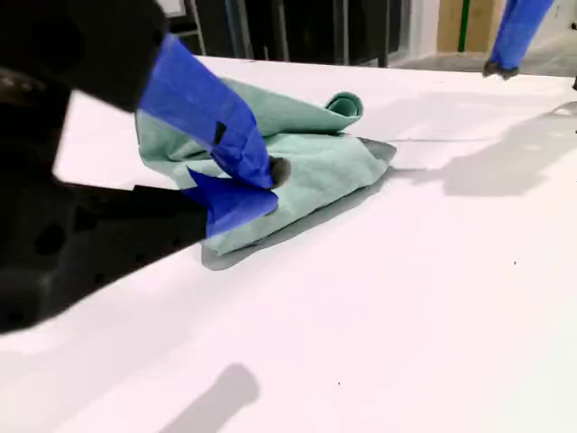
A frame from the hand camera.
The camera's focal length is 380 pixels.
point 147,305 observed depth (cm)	17
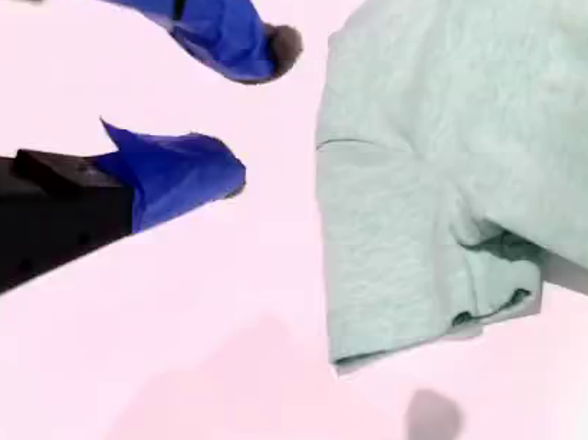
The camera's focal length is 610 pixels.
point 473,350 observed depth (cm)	17
